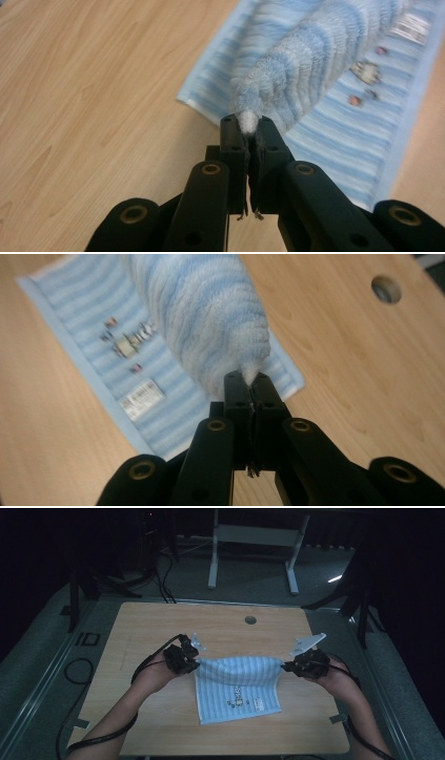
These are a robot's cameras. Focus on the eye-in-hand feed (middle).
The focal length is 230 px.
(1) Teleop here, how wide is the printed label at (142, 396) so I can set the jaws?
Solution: Approximately 2.6 cm.
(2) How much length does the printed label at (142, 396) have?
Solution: Around 4.2 cm long.
